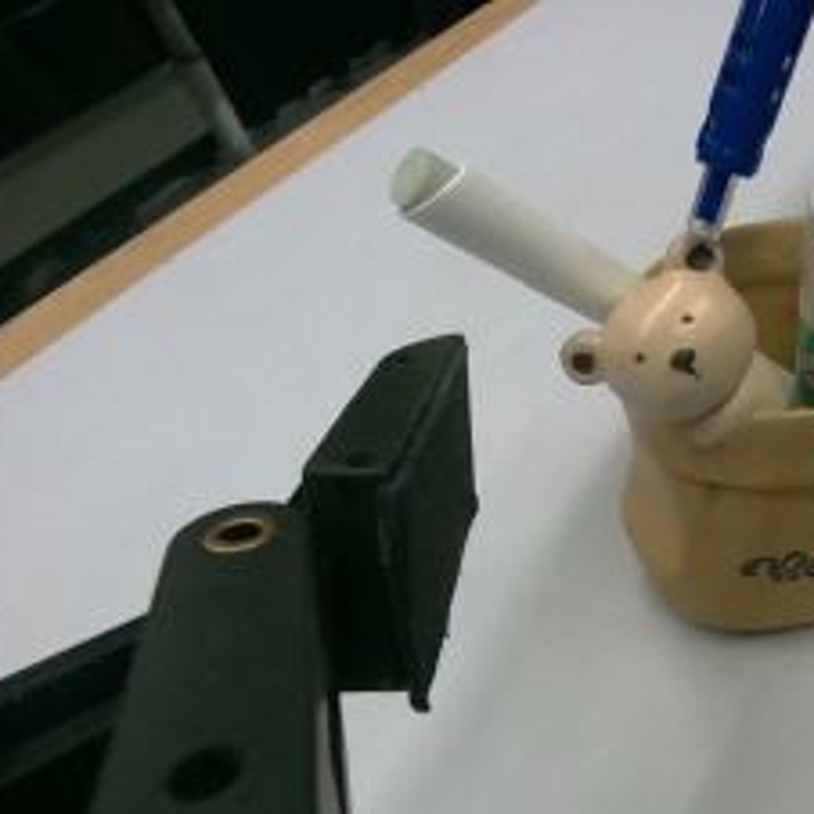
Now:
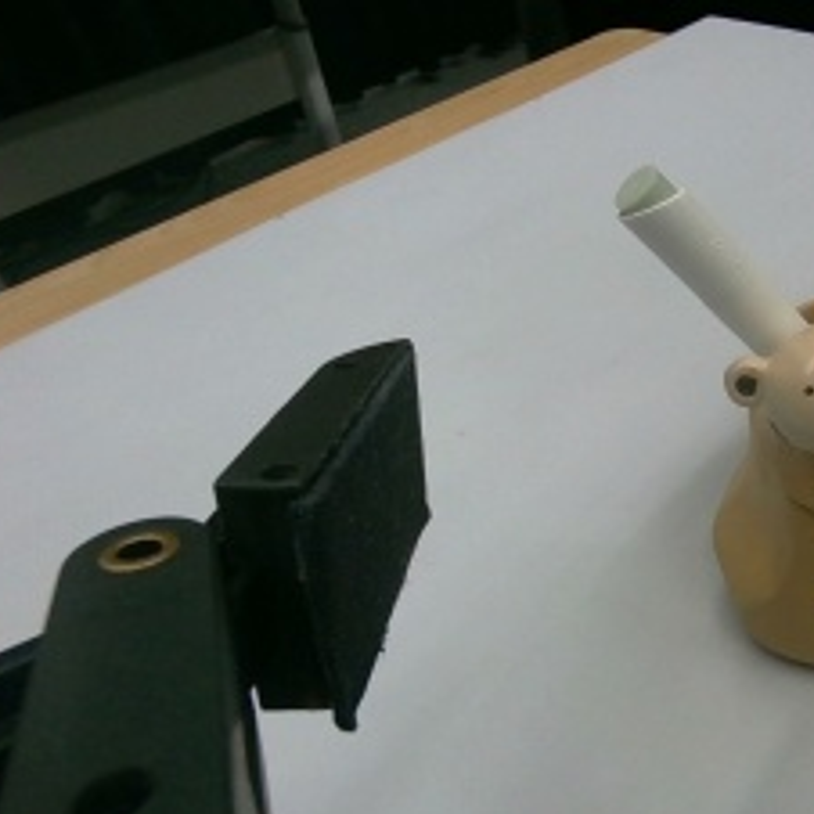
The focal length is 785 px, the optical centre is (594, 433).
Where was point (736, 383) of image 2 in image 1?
[572, 362]
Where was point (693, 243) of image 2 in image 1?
[483, 224]
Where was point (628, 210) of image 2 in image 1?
[409, 204]
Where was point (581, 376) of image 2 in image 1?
[486, 369]
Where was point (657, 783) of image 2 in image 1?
[597, 781]
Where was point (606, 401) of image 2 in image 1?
[513, 390]
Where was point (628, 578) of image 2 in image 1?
[550, 571]
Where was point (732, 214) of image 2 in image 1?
[624, 171]
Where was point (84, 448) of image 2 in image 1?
out of view
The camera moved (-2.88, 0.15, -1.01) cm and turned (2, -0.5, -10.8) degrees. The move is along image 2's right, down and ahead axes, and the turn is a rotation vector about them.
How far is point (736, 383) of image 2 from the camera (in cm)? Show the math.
Same point in image 1: (572, 362)
Lens distortion: small
With the camera's turn undone = (572, 362) rotated by (-2, 0.5, 10.8) degrees = (590, 387)
Shift in x = 590 - 736 = -146 px
Pixels from centre = 590 - 594 = -4 px
Depth = (focal length × move right - pixels from centre × move ahead) / shift = (785 × (-2.88) - (-4) × (-1.01)) / (-146) = (-2260.8 - 4.04) / (-146) = -2264.84 / (-146) = 15.5 cm
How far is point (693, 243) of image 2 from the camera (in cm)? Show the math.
Same point in image 1: (483, 224)
Lens distortion: small
With the camera's turn undone = (483, 224) rotated by (-2, 0.5, 10.8) degrees = (529, 237)
Shift in x = 529 - 693 = -164 px
Pixels from centre = 529 - 594 = -65 px
Depth = (focal length × move right - pixels from centre × move ahead) / shift = (785 × (-2.88) - (-65) × (-1.01)) / (-164) = (-2260.8 - 65.65) / (-164) = -2326.45 / (-164) = 14.2 cm
